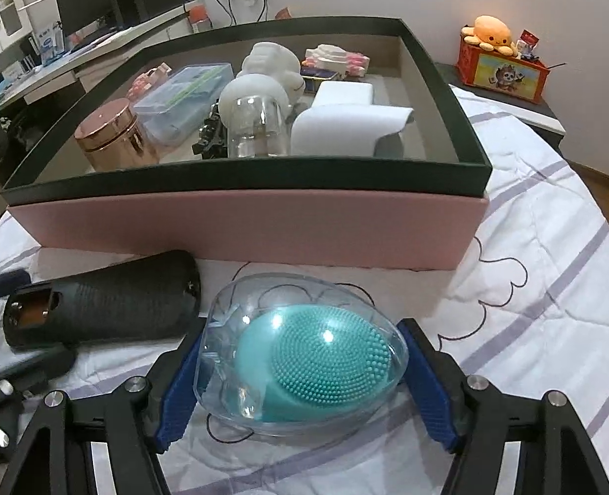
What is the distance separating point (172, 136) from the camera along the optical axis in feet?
0.660

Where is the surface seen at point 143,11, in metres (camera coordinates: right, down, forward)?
(-0.613, -0.898, 0.777)

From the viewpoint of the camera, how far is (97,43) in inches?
31.04

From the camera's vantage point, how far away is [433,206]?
0.322 ft

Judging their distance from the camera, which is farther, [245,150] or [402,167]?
[245,150]

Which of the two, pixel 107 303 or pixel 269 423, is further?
pixel 107 303

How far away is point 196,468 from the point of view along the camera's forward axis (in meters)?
0.091

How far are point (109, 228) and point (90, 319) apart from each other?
0.048m

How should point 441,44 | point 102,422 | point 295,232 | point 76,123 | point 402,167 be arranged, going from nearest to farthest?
point 102,422
point 402,167
point 295,232
point 76,123
point 441,44

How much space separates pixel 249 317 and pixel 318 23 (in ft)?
0.901

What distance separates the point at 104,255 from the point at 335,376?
6.11 inches

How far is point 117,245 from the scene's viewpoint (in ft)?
0.482

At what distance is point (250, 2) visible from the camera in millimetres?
968

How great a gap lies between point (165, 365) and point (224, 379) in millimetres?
19

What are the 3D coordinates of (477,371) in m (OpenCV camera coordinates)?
(0.070, 0.050, 0.101)

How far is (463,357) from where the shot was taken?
10.6 cm

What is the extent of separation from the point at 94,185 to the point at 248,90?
111 mm

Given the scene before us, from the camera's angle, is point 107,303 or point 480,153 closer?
point 480,153

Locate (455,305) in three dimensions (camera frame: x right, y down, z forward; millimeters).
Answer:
(66, 26, 121)

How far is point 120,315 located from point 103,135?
11.0cm

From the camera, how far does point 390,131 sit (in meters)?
0.108

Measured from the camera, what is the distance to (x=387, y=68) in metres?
0.250

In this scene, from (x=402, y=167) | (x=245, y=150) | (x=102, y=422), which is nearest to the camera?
(x=102, y=422)
